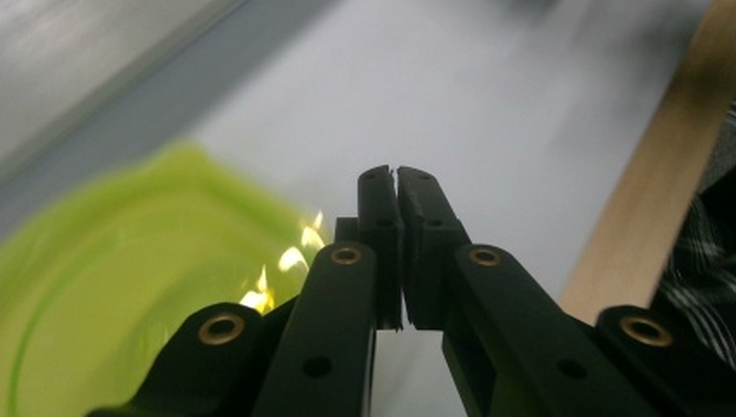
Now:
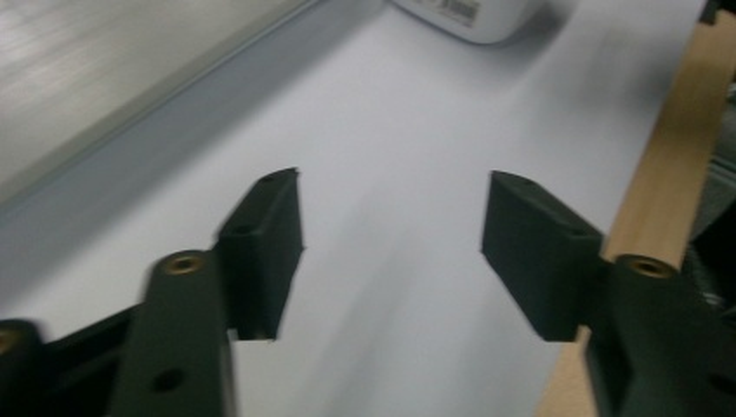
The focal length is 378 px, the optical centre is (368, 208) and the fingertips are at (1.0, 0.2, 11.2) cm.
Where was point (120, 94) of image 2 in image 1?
[131, 47]
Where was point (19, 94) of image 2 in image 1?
[30, 49]
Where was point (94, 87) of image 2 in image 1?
[105, 40]
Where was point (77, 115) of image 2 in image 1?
[90, 70]
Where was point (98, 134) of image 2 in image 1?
[113, 90]
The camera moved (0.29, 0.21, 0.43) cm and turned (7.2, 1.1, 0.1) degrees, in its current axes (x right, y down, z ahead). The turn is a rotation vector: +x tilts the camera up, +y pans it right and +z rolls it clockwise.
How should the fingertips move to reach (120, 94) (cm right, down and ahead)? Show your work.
Same point in image 1: (131, 47)
Lens distortion: small
Corrected for the turn = (131, 47) rotated by (-7.2, -1.1, -0.1) degrees = (131, 99)
Parallax in x = 131 - 120 = 11 px
Pixels from centre = 131 - 368 = -237 px
Depth = (focal length * move right - pixels from centre * move ahead) / parallax = (378 * 0.29 - (-237) * 0.43) / 11 = (109.62 - (-101.91)) / 11 = 211.53 / 11 = 19.2 cm
Right of the camera ≈ -12.7 cm
Down from the camera ≈ -5.9 cm
Offset = (right, down, depth) - fingertips = (-12.7, -5.9, 19.2) - (1.0, 0.2, 11.2) = (-13.7, -6.1, 8.0) cm
Would closing now pinch that exact spot? no
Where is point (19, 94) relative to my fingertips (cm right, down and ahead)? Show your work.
Same point in image 1: (30, 49)
Lens distortion: small
Corrected for the turn = (30, 49) rotated by (-7.2, -1.1, -0.1) degrees = (32, 101)
Parallax in x = 32 - 19 = 13 px
Pixels from centre = 32 - 368 = -336 px
Depth = (focal length * move right - pixels from centre * move ahead) / parallax = (378 * 0.29 - (-336) * 0.43) / 13 = (109.62 - (-144.48)) / 13 = 254.1 / 13 = 19.5 cm
Right of the camera = (x - centre x) * depth / focal length = (19 - 368) * 19.5 / 378 = -18.0 cm
Down from the camera = (y - centre y) * depth / focal length = (94 - 208) * 19.5 / 378 = -5.9 cm
Offset = (right, down, depth) - fingertips = (-18.0, -5.9, 19.5) - (1.0, 0.2, 11.2) = (-19.0, -6.1, 8.3) cm
Would closing now pinch that exact spot? no
